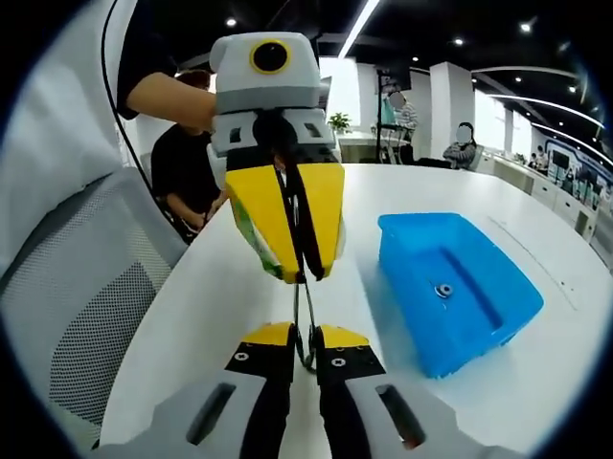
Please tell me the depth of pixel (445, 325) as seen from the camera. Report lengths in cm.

Somewhere near 9.2 centimeters.

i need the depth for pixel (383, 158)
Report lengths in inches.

Depth: 85.0 inches.

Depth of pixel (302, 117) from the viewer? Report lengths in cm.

That's 12.2 centimeters.

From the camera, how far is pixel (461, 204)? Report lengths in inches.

Close to 14.1 inches.

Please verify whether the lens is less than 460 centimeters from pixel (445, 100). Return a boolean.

True

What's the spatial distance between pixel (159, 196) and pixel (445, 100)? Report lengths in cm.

Best guess: 448.9 centimeters.

